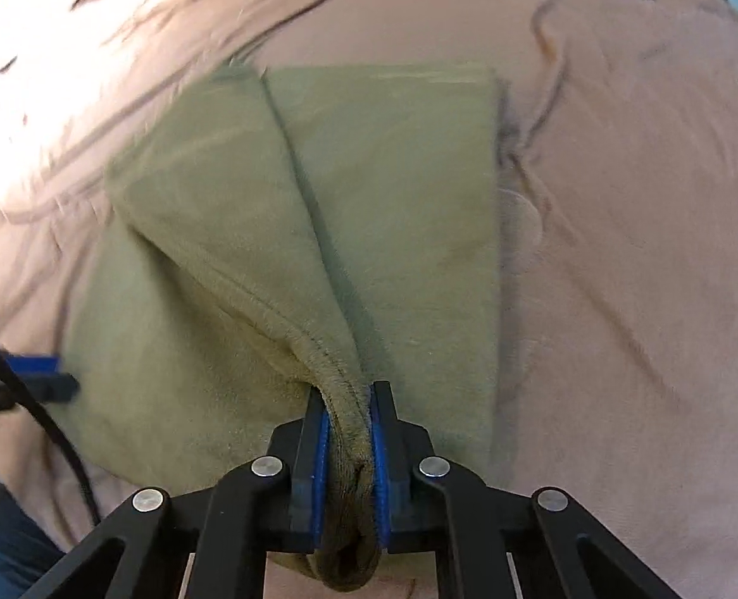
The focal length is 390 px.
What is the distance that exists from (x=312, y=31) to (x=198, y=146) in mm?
236

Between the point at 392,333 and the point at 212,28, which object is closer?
the point at 392,333

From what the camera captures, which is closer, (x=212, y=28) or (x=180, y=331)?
(x=180, y=331)

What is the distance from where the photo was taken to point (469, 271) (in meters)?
0.22

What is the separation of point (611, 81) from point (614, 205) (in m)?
0.15

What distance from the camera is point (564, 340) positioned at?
18.8 centimetres

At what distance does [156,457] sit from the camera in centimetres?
20.1

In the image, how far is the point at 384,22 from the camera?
37.2 cm

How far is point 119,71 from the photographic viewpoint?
51.7 centimetres

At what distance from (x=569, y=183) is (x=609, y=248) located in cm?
5.3

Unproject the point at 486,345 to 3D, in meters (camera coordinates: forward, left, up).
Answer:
(0.196, -0.059, -0.023)

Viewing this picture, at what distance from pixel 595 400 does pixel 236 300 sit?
7.34 inches

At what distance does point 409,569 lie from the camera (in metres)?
0.15

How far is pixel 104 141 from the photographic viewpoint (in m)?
0.40

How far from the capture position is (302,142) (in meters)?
0.28

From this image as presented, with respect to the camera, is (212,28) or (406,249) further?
(212,28)

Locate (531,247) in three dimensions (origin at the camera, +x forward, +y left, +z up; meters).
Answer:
(0.213, -0.092, 0.029)
